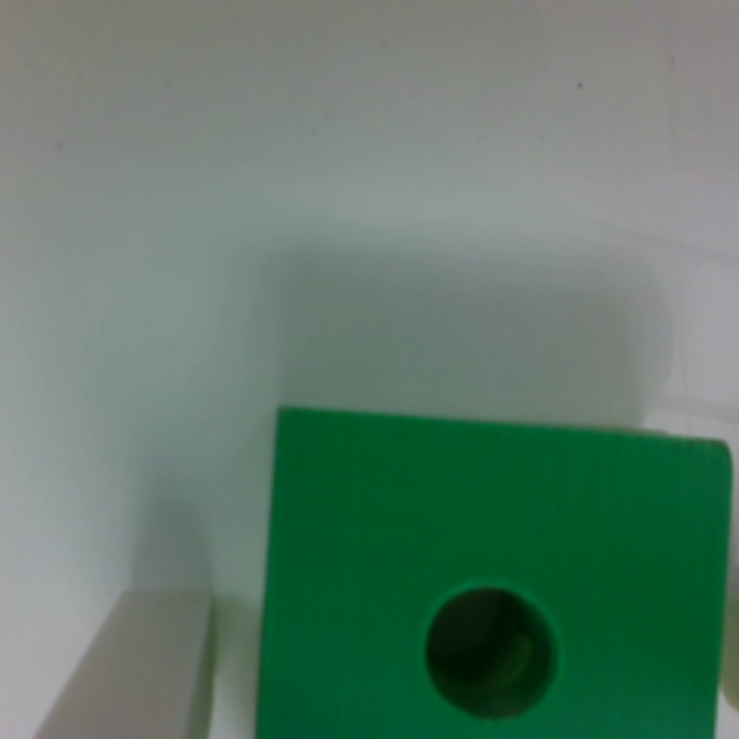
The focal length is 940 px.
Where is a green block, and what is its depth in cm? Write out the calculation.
Position in the image: (478, 577)
Endpoints: (270, 573), (722, 603)
Size in the image = √((722 − 270)² + (603 − 573)²) = 453 px
Real size ≈ 5.8 cm
Depth = focal length × real size / size in the image = 940 × 5.8 / 453 = 12.0 cm
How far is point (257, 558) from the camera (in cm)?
15.1
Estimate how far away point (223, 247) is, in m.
0.152
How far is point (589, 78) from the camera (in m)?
0.152
